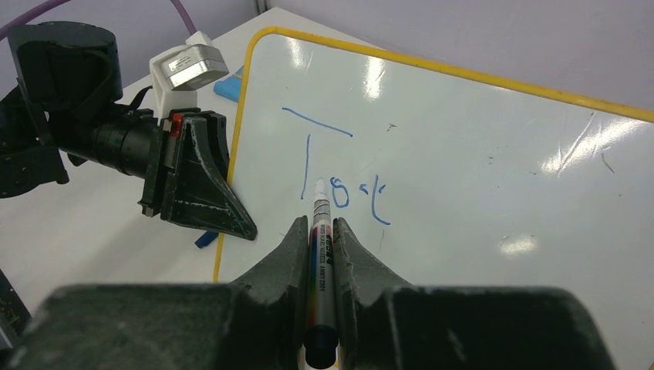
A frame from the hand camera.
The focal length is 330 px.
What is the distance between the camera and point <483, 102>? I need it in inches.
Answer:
8.7 inches
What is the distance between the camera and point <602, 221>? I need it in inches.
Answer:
8.2 inches
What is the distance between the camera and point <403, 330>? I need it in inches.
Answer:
1.4 inches
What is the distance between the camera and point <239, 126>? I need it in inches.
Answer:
11.8 inches
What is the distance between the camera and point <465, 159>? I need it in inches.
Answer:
9.2 inches
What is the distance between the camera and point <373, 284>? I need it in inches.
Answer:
3.0 inches
